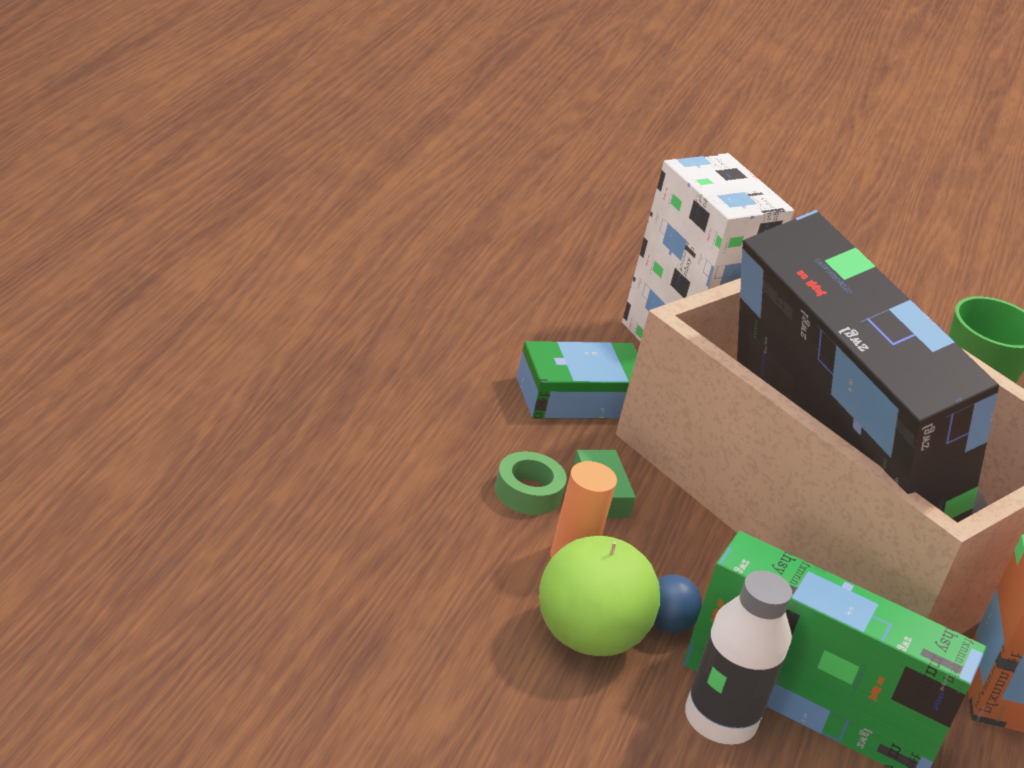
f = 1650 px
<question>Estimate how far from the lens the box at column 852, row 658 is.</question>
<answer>Somewhere near 105.1 cm.</answer>
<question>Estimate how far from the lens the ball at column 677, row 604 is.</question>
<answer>Somewhere near 112.1 cm.</answer>
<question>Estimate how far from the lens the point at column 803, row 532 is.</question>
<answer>Somewhere near 119.6 cm.</answer>
